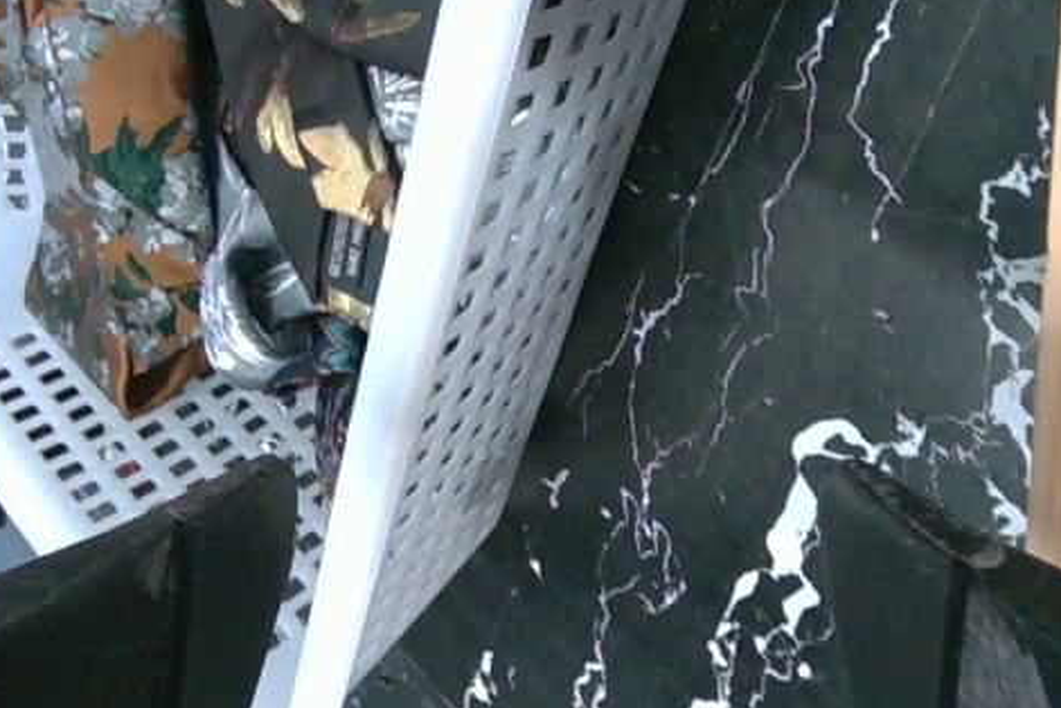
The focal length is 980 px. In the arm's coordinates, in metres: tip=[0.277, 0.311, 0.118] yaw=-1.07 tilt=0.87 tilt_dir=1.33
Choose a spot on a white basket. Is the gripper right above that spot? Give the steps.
White basket: pixel (48, 429)
Where the gripper would land: (855, 328)
Offset right in the picture ≈ -0.246 m
Offset up in the picture ≈ -0.062 m
Picture right, in the arm's axes = (cos(yaw), sin(yaw)) = (cos(-1.07), sin(-1.07)) = (0.480, -0.877)
Picture up, in the arm's axes = (-sin(yaw), cos(yaw)) = (0.877, 0.480)
Move = offset right · picture right + offset up · picture up = -0.246 · (0.480, -0.877) + (-0.062) · (0.877, 0.480) = (-0.172, 0.186) m
Goal = tip + move = (0.277, 0.311) + (-0.172, 0.186) = (0.105, 0.497) m
Length of the move = √((-0.172)² + 0.186²) = 0.253 m
Lined up (within 0.02 m)? 0.253 ≥ 0.02, so no
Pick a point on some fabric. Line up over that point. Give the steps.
Fabric: pixel (55, 34)
Where the gripper would land: (855, 328)
Offset right in the picture ≈ -0.177 m
Offset up in the picture ≈ 0.064 m
Picture right, in the arm's axes = (cos(yaw), sin(yaw)) = (cos(-1.07), sin(-1.07)) = (0.480, -0.877)
Picture up, in the arm's axes = (-sin(yaw), cos(yaw)) = (0.877, 0.480)
Move = offset right · picture right + offset up · picture up = -0.177 · (0.480, -0.877) + 0.064 · (0.877, 0.480) = (-0.029, 0.186) m
Goal = tip + move = (0.277, 0.311) + (-0.029, 0.186) = (0.248, 0.497) m
Length of the move = √((-0.029)² + 0.186²) = 0.188 m
Lined up already (within 0.02 m)? 0.188 ≥ 0.02, so no
